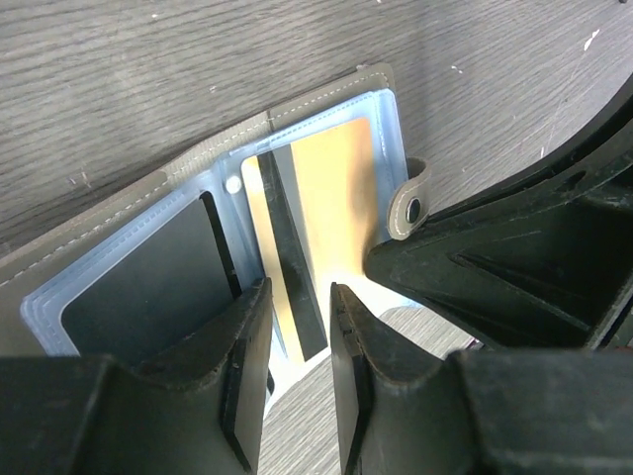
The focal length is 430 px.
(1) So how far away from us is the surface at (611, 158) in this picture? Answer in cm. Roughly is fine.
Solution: 12 cm
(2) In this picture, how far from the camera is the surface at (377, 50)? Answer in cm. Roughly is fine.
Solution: 16 cm
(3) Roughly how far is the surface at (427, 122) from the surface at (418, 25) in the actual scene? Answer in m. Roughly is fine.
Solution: 0.04 m
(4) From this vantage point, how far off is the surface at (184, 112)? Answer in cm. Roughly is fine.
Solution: 12 cm
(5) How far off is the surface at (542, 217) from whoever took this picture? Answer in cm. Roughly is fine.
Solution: 13 cm
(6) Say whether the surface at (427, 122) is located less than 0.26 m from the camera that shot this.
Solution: Yes
